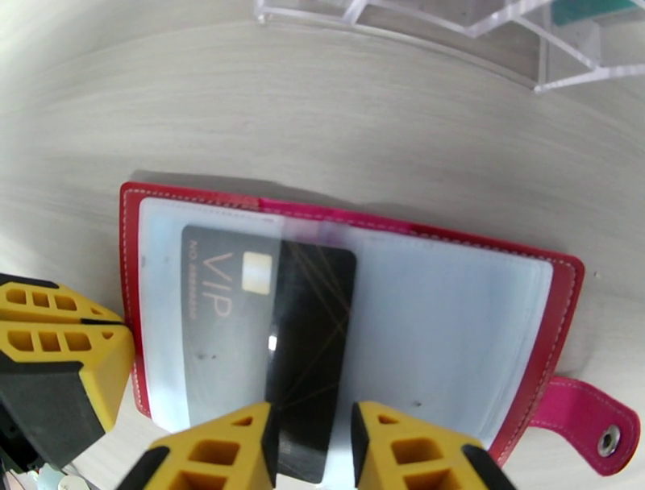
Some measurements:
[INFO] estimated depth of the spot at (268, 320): 0.095 m.
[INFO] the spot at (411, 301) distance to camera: 0.085 m.
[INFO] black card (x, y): (310, 322)
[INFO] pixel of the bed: Not in this picture.
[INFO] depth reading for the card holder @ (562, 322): 0.077 m.
